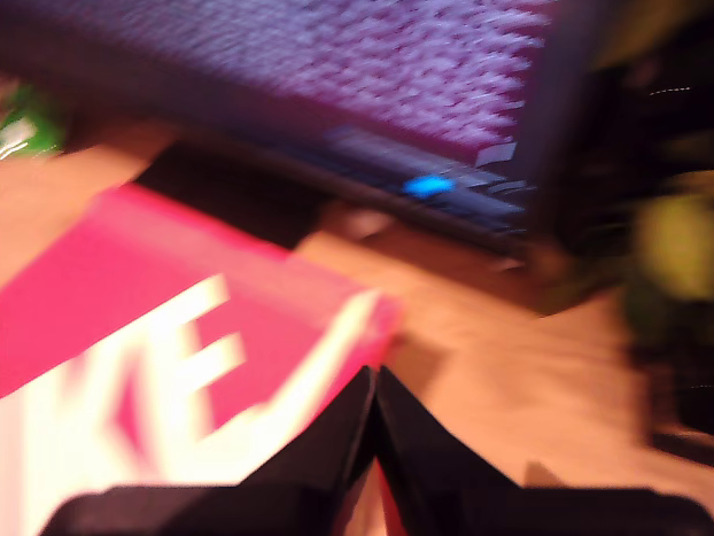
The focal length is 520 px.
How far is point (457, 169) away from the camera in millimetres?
313

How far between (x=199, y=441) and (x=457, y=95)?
8.82 inches

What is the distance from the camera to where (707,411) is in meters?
0.371

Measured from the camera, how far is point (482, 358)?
426mm

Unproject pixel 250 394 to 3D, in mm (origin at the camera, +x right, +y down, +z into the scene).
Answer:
(-57, 68, 281)

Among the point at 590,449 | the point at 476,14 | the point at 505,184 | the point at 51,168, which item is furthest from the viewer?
the point at 51,168

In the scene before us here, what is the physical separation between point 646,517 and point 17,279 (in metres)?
0.358

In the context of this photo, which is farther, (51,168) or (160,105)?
(51,168)

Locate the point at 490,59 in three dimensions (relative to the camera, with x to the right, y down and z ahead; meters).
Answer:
(0.066, -0.104, 0.260)

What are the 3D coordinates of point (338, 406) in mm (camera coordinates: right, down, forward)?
(-4, 28, 106)

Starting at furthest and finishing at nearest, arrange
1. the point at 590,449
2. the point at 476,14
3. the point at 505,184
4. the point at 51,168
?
the point at 51,168, the point at 590,449, the point at 505,184, the point at 476,14

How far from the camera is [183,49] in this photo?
332 millimetres

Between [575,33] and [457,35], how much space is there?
55 mm

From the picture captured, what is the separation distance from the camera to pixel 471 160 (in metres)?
0.305

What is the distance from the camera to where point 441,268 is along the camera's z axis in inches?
19.12

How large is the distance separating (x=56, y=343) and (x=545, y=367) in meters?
0.347

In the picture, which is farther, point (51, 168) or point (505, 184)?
point (51, 168)

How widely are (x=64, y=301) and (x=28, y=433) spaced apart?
8.1 cm

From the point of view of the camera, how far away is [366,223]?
51.6cm

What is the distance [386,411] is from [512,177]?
230 millimetres

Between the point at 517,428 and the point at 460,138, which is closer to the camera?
the point at 460,138

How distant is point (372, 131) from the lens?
31.8 cm

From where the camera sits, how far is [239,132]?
14.30 inches
